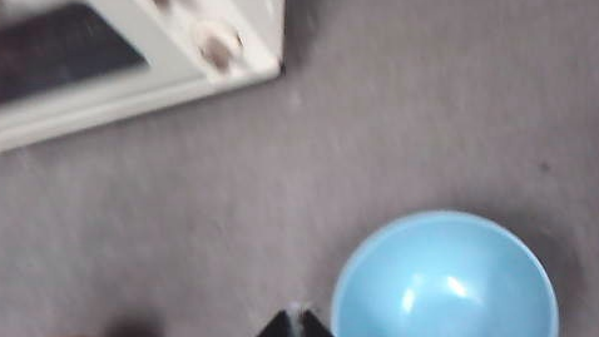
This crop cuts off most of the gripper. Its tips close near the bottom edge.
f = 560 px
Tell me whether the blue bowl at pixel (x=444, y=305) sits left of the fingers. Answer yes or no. no
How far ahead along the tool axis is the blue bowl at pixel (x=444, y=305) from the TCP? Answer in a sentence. Depth-wise, along the approach, the blue bowl at pixel (x=444, y=305) lies in front of the fingers by 19.3 cm.
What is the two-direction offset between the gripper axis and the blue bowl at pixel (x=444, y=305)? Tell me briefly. It's 9.2 cm right and 10.8 cm down.
